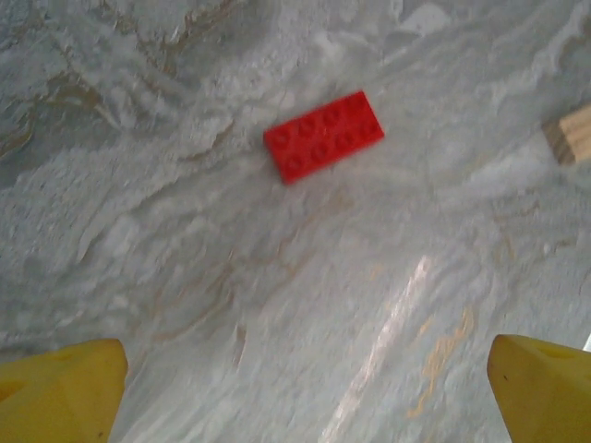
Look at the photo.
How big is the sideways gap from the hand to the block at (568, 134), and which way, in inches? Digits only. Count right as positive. +6.7
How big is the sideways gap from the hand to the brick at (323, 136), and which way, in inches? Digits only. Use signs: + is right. +0.4
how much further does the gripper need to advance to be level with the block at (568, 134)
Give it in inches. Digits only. 6.6
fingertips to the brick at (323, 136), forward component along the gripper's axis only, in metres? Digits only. 0.138
